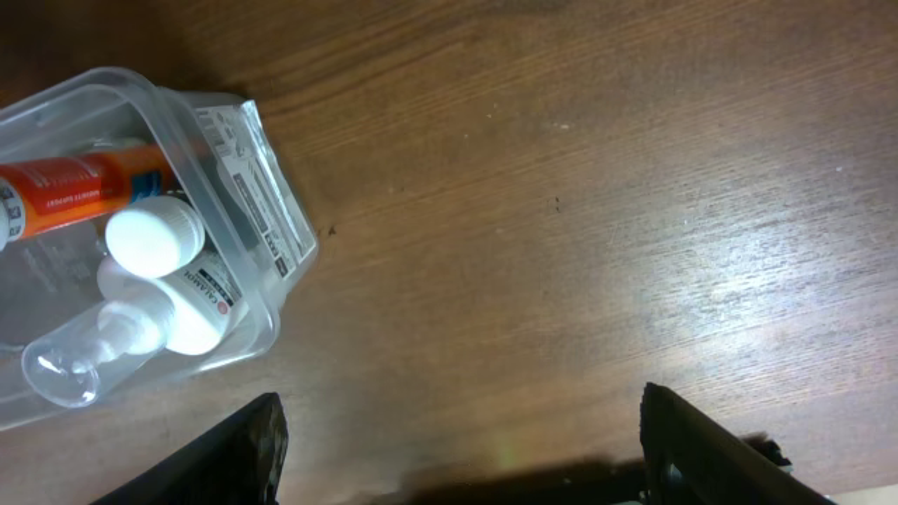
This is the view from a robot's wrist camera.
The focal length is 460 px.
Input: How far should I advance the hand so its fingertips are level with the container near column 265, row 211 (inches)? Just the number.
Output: 5.9
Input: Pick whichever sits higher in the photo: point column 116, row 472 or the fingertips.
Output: the fingertips
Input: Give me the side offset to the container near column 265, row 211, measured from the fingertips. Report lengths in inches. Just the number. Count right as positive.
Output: -3.7
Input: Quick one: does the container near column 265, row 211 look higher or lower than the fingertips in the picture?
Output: higher
